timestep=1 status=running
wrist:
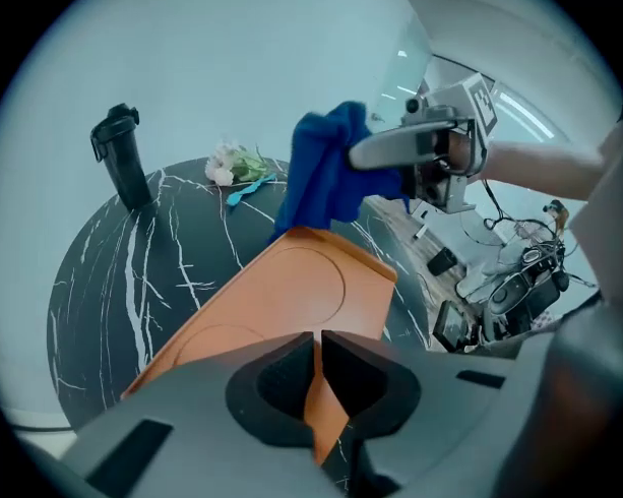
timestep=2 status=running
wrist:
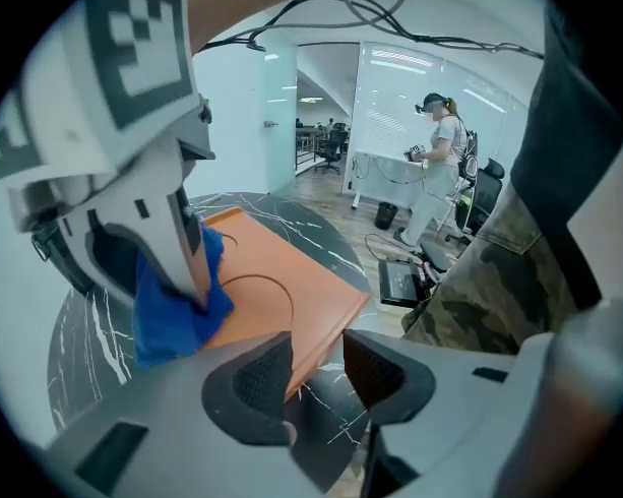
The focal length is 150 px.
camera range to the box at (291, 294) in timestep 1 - 12.8 centimetres
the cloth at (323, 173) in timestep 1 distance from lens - 12.4 centimetres
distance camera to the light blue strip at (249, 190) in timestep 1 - 32.9 centimetres
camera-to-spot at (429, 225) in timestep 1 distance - 174.8 centimetres
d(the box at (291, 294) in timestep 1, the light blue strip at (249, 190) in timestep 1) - 29.4 centimetres
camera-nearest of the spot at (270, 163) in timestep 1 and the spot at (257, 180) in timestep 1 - The spot at (257, 180) in timestep 1
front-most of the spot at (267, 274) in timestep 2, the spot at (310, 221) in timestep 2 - The spot at (267, 274) in timestep 2
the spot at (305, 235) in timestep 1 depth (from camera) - 17.2 centimetres
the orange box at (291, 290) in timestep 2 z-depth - 13.4 centimetres
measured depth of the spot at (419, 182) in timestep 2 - 165.4 centimetres
